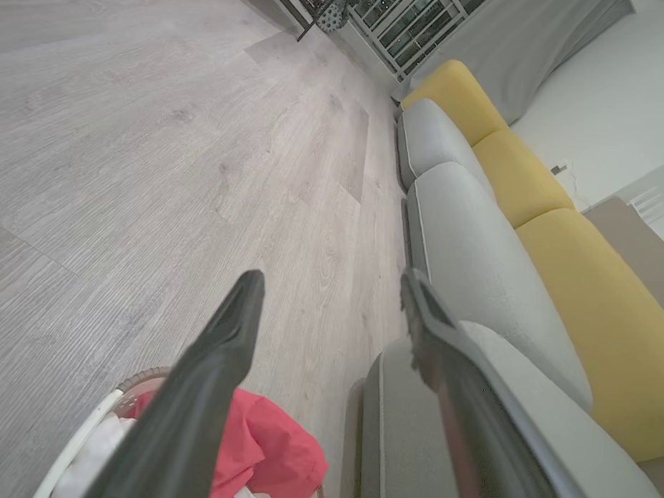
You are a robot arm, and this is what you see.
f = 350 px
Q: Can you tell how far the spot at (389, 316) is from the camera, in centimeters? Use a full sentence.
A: The range from the camera to the spot at (389, 316) is 112.4 cm.
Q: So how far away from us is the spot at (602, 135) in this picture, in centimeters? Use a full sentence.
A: The estimated depth of the spot at (602, 135) from the camera is 227.6 cm.
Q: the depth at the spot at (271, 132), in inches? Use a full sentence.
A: In this image, the depth of the spot at (271, 132) is roughly 47.4 in.
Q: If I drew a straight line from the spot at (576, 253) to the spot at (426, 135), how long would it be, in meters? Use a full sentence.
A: A straight line from the spot at (576, 253) to the spot at (426, 135) would be 1.038 m long.
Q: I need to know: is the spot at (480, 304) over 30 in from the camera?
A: yes
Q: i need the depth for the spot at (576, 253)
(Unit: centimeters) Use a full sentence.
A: The spot at (576, 253) lies at roughly 154.7 cm from the camera.
